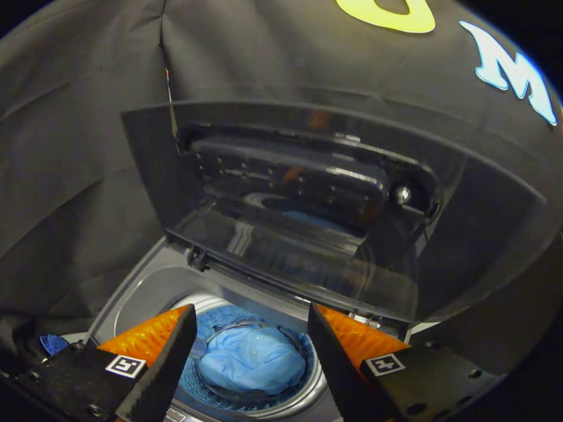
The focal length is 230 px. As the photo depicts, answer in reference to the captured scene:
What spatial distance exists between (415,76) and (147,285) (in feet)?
2.509

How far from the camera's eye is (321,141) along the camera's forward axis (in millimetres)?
116

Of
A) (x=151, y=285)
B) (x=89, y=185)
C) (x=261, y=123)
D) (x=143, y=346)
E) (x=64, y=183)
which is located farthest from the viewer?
(x=89, y=185)

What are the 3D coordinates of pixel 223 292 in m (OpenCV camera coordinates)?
(-0.075, 0.123, 0.271)

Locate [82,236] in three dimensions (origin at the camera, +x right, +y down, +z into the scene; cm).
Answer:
(-57.8, 8.6, 46.5)

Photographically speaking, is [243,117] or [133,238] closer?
[243,117]

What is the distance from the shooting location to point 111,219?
0.529 m

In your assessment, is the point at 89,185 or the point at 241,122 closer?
the point at 241,122

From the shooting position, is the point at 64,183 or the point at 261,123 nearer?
the point at 261,123

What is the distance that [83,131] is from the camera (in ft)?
1.183

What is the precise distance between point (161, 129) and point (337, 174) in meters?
0.145

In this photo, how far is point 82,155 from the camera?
388 mm

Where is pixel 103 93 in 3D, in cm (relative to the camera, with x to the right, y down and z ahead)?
(-43.4, -35.0, 34.9)

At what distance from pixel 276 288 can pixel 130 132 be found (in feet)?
0.831

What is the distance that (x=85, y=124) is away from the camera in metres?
0.356

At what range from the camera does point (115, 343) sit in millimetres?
66

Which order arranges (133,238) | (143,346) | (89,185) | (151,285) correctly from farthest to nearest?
1. (133,238)
2. (89,185)
3. (151,285)
4. (143,346)

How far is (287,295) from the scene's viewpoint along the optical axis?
0.811ft

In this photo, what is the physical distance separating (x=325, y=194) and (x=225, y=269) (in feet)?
0.638

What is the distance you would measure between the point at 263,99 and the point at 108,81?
0.428 metres

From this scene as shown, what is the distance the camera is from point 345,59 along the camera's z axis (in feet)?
1.404

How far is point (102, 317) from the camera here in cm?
19.7

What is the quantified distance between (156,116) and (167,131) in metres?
0.018
